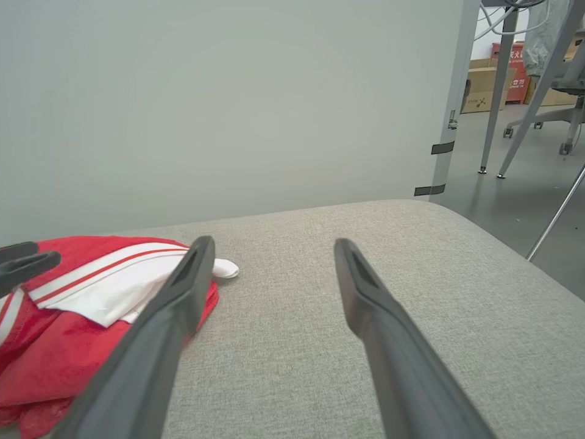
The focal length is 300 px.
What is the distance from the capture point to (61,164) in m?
0.583

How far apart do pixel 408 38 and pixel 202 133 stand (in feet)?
1.346

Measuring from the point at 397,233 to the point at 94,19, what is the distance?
0.597m

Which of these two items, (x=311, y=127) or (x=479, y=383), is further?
(x=311, y=127)

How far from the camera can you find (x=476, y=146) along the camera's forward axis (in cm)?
189.4

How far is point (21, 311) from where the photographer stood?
198 millimetres

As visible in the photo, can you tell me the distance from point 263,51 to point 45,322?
1.666ft

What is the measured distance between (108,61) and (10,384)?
534mm

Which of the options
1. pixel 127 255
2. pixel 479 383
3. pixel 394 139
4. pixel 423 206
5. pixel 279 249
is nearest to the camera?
pixel 479 383

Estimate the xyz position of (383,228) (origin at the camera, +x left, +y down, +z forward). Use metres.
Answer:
(-0.121, 0.013, 0.410)

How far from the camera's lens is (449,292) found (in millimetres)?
300

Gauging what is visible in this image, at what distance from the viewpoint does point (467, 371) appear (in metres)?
0.227

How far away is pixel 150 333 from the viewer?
6.5 cm

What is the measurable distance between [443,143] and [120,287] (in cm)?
64.0

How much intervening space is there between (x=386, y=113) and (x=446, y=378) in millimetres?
601

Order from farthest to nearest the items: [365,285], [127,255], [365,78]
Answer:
[365,78] > [127,255] > [365,285]

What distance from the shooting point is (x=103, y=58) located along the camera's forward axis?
49.8 centimetres

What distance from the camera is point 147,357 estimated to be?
0.061 metres

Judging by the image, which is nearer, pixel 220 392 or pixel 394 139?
pixel 220 392

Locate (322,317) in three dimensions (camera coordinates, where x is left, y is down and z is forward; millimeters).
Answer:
(-26, 88, 268)

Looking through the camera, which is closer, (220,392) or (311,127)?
(220,392)

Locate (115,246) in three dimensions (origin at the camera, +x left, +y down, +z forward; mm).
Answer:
(165, 25, 264)

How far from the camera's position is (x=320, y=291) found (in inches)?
11.67
